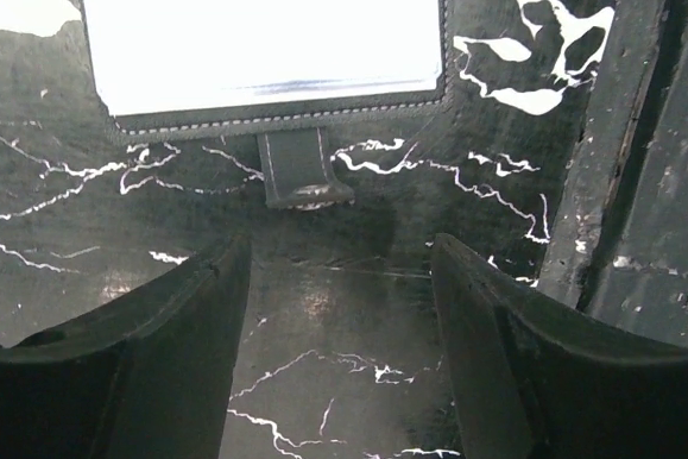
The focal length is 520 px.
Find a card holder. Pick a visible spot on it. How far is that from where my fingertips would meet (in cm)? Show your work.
Where the fingertips would meet: at (337, 244), depth ≈ 14.9 cm
Card holder: at (193, 82), depth ≈ 13.9 cm
Forward = object depth − fingertip depth = 13.9 − 14.9 = -1.0 cm
Right of the fingertips ≈ -3.9 cm
Down from the fingertips ≈ -4.5 cm
Straight-line distance = √(forward² + right² + down²) = √((-1.0)² + (-3.9)² + (-4.5)²) = 6.0 cm
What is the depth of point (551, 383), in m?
0.063
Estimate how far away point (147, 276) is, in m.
0.163
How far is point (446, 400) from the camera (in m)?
0.202
